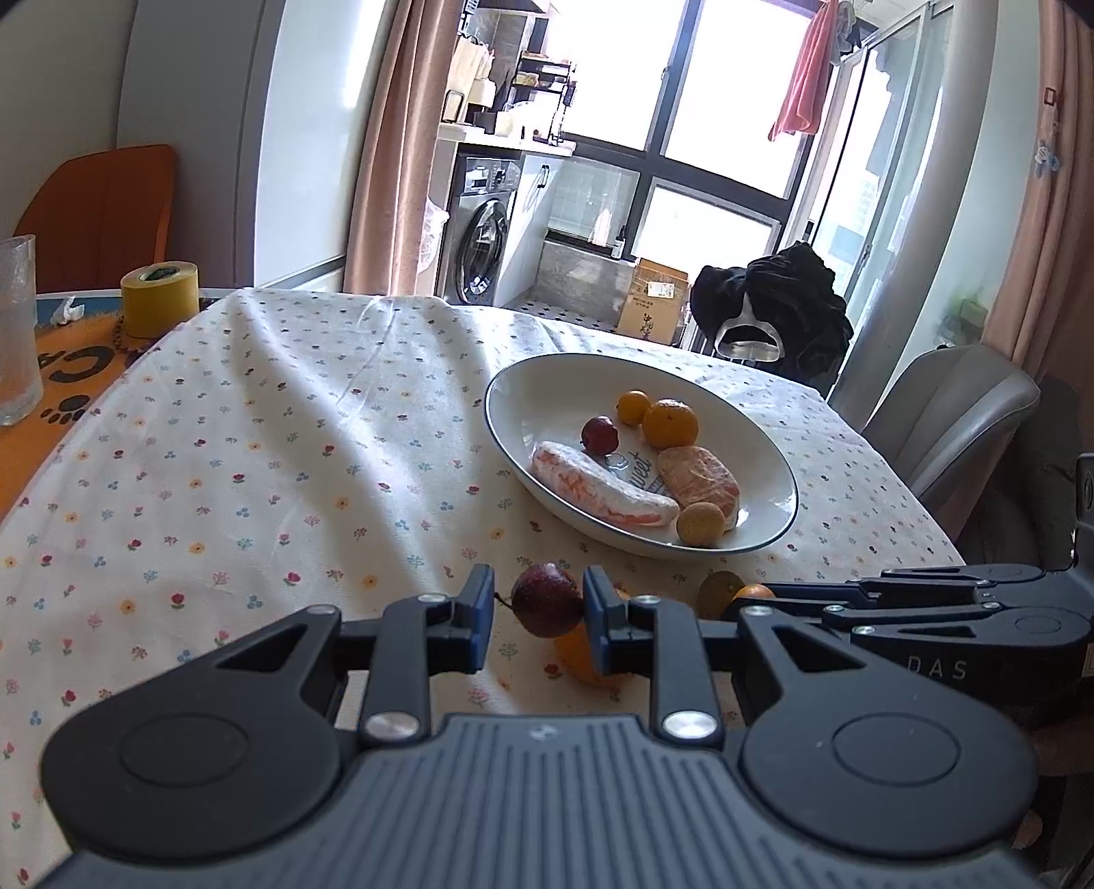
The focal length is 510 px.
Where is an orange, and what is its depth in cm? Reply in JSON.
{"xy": [670, 424], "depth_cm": 34.1}
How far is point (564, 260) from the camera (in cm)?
278.2
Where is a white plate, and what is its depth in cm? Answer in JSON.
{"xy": [545, 396], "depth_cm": 35.2}
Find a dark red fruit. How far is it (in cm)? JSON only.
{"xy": [548, 606], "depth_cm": 13.4}
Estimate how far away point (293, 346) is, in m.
0.378
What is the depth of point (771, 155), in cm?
217.0
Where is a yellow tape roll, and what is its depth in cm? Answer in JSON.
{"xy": [157, 295], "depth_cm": 33.5}
